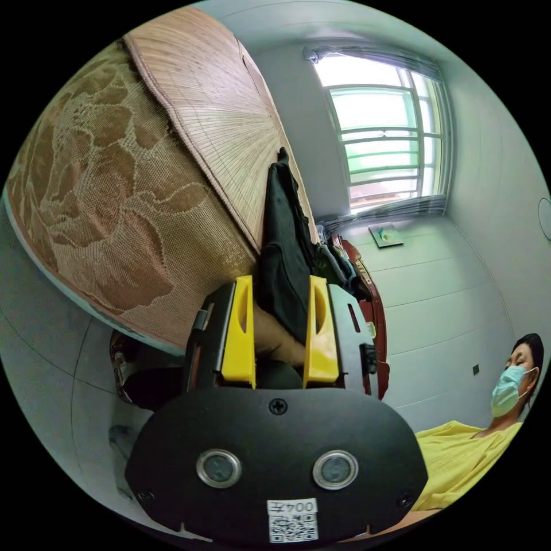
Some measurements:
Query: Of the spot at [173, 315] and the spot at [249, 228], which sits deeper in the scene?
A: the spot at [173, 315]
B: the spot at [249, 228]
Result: B
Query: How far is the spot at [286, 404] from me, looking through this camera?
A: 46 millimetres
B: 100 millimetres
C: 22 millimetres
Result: A
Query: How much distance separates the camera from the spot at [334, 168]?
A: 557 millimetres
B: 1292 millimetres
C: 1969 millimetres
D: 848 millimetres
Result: C
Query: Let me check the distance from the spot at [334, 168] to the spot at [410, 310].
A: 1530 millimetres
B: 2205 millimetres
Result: B
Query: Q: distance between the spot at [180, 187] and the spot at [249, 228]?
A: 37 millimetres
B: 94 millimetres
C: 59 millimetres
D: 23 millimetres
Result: B
